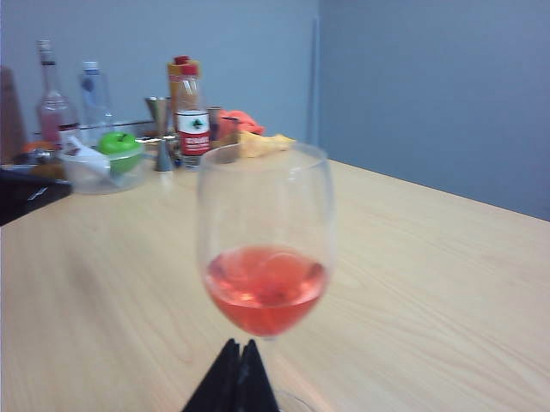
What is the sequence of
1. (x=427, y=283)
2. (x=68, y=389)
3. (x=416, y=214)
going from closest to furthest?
(x=68, y=389) < (x=427, y=283) < (x=416, y=214)

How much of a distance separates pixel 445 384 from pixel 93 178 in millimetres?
681

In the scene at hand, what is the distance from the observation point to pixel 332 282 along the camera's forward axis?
466 mm

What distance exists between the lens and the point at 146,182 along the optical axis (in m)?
0.86

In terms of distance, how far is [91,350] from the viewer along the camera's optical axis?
36.6 cm

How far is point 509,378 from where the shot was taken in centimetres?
32.5

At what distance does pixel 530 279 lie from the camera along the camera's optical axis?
0.47m

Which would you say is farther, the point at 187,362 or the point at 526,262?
the point at 526,262

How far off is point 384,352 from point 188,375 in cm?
17.5

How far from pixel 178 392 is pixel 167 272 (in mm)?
199

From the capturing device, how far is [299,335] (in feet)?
1.25

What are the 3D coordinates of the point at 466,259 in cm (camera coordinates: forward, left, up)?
(51.5, -24.4, -7.2)

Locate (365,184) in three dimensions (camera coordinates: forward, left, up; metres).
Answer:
(0.817, -0.179, 0.043)

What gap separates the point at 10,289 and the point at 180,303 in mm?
212

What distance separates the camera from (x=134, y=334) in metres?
0.39

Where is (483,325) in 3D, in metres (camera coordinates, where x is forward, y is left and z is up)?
(0.389, -0.201, -0.120)

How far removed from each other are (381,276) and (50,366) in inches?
14.03

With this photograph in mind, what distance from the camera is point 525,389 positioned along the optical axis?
0.32m

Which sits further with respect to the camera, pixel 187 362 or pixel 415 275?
pixel 415 275

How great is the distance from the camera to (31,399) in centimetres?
31.3

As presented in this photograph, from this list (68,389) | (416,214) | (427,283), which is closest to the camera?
(68,389)

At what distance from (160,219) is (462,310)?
47.4cm

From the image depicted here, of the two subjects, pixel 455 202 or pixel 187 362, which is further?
pixel 455 202
